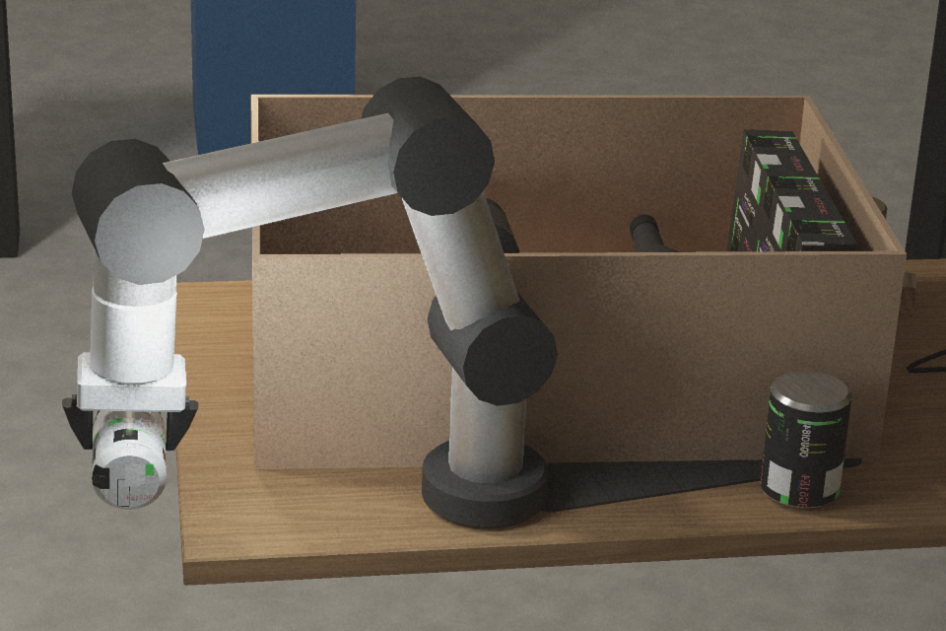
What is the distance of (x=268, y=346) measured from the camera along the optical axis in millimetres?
2033

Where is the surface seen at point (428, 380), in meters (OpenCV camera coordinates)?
(-0.042, 0.060, 2.064)

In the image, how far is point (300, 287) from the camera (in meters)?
2.009

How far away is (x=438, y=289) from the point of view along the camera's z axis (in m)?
1.930

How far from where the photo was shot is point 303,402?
6.767 ft

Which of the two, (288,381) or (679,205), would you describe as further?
(679,205)

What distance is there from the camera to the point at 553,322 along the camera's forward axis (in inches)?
80.65

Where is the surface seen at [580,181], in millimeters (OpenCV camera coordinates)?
(117, -145, 2419)

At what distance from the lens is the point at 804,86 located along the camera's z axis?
5.030 meters

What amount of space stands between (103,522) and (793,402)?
5.082 ft

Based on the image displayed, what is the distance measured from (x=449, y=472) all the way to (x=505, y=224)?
269 mm

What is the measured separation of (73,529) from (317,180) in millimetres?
1588

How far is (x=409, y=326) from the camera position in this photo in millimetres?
2037

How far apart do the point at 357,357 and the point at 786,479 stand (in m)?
0.411

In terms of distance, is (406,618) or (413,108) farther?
(406,618)

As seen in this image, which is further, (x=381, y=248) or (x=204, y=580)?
(x=381, y=248)

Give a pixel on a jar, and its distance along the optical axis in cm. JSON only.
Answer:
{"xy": [128, 457], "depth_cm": 184.6}

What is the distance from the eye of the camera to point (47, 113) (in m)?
4.716
